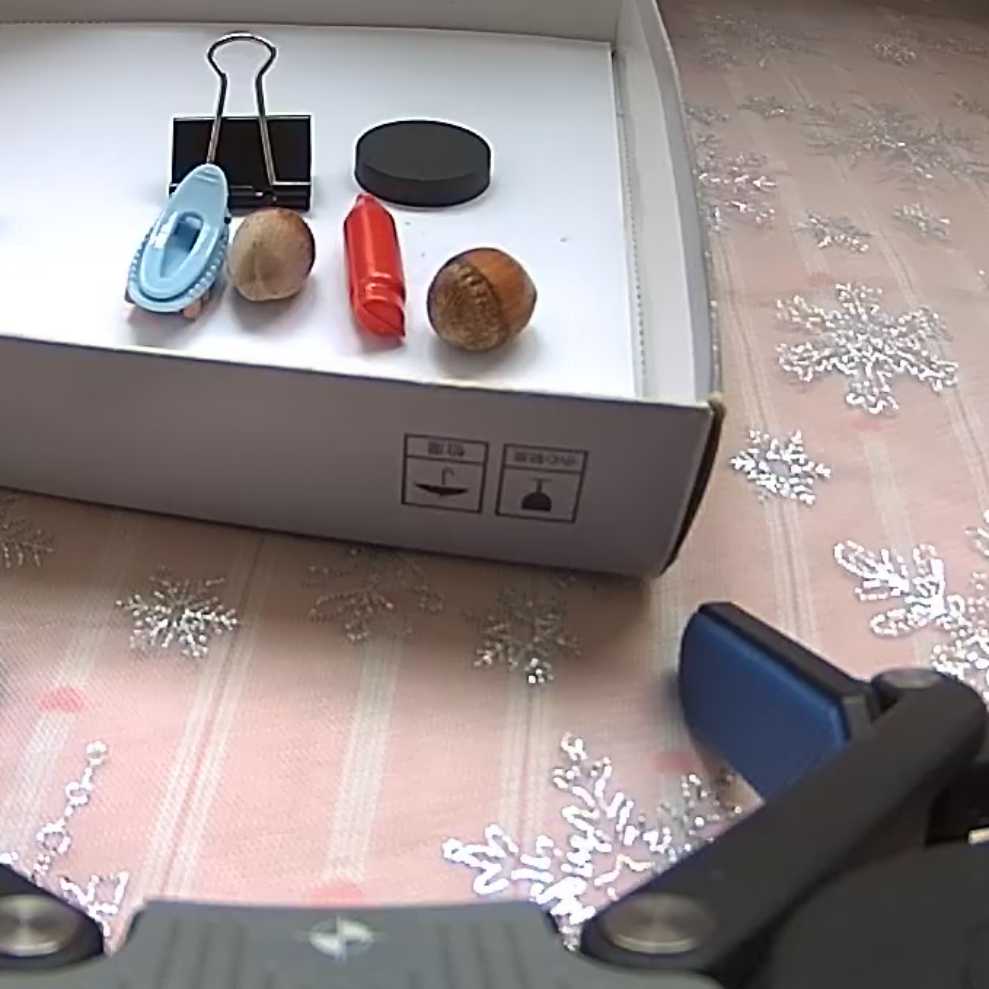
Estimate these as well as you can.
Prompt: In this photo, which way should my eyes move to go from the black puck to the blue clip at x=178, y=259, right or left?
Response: left

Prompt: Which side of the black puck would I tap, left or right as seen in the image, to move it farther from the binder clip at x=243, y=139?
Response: left

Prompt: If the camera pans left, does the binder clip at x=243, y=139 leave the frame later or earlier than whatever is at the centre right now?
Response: later

